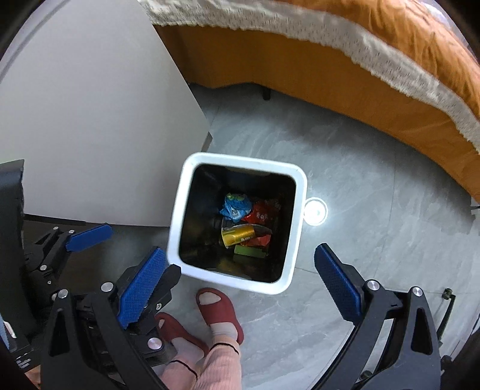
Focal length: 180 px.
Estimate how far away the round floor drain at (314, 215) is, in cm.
57.7
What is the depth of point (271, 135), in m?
0.614
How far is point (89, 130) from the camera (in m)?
0.174
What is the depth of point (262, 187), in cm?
40.9
